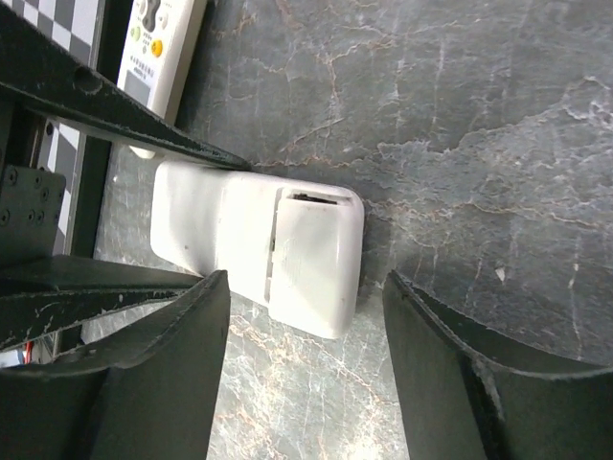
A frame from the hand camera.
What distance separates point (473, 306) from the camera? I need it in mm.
approx. 134mm

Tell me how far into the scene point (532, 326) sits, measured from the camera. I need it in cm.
approx. 12.2cm

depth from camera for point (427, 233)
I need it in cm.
approx. 14.3cm

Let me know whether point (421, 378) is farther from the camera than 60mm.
yes

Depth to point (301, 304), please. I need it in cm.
approx. 15.9cm

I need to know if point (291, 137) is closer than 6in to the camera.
no

